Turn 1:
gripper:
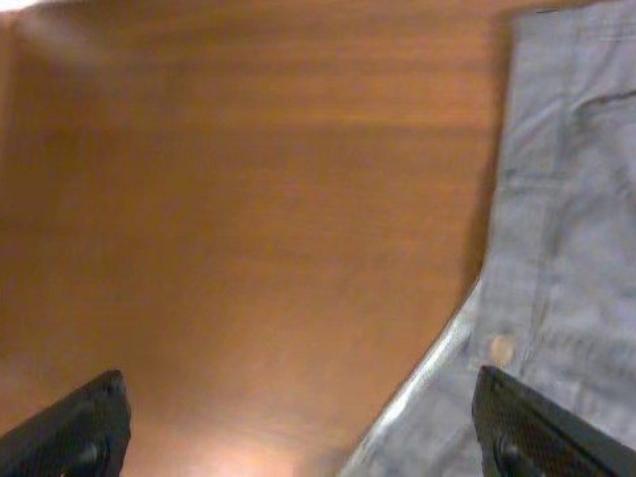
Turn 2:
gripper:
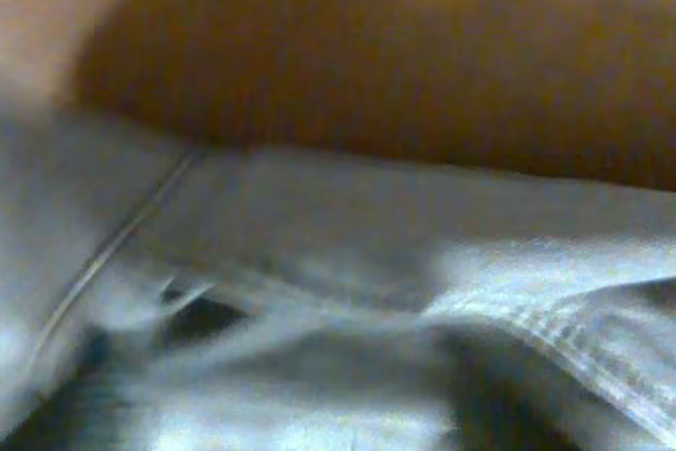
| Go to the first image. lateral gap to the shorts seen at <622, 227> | 21.8 centimetres right. |
